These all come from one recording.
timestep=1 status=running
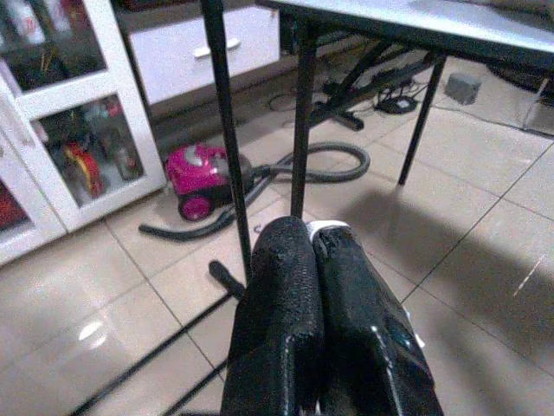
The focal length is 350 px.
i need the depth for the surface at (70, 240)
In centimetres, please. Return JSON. {"estimate_cm": 110.0}
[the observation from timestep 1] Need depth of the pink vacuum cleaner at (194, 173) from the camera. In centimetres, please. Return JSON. {"estimate_cm": 108.1}
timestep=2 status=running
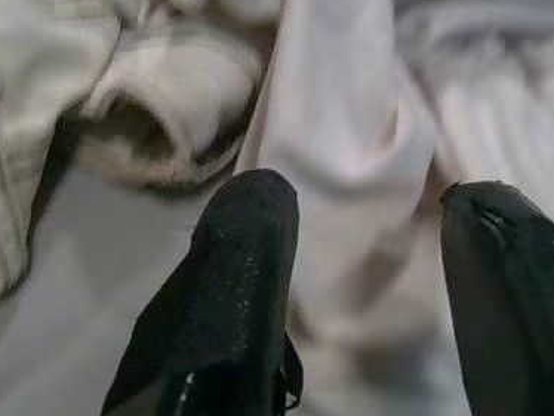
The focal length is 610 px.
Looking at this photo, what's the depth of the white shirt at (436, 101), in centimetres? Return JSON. {"estimate_cm": 14.7}
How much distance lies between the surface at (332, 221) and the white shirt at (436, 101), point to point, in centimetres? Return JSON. {"estimate_cm": 4.3}
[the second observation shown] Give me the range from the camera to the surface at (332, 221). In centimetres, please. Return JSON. {"estimate_cm": 13.1}
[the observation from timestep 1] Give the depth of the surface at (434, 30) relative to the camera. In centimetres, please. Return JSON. {"estimate_cm": 39.0}
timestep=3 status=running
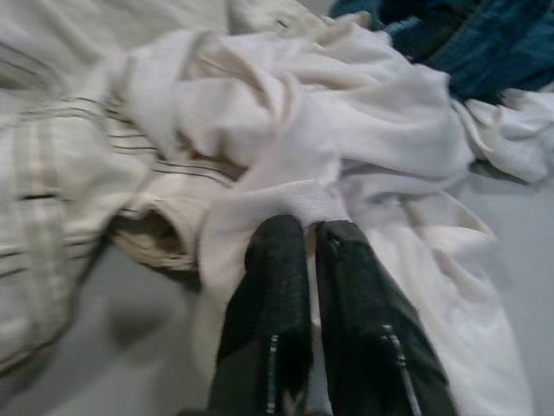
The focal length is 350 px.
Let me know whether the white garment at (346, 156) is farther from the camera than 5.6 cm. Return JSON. {"estimate": true}
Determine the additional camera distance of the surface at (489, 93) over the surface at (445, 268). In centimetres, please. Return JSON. {"estimate_cm": 9.5}
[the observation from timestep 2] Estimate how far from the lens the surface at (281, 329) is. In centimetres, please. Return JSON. {"estimate_cm": 7.3}
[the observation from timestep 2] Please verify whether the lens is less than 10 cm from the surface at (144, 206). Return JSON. {"estimate": false}
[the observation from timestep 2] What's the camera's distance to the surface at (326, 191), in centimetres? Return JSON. {"estimate_cm": 13.0}
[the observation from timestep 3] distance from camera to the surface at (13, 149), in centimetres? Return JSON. {"estimate_cm": 12.1}
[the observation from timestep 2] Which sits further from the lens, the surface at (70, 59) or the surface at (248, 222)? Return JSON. {"estimate": "surface at (70, 59)"}
